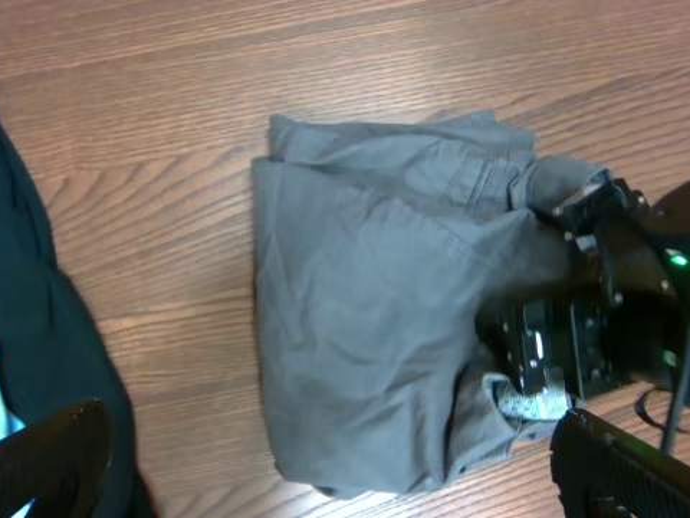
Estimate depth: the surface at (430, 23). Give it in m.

0.404

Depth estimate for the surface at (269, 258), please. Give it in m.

0.375

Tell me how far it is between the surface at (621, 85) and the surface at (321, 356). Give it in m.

0.356

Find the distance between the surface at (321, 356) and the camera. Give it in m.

0.379

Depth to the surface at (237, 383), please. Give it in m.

0.395

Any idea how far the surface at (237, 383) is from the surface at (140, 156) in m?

0.208

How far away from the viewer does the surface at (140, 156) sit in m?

0.387

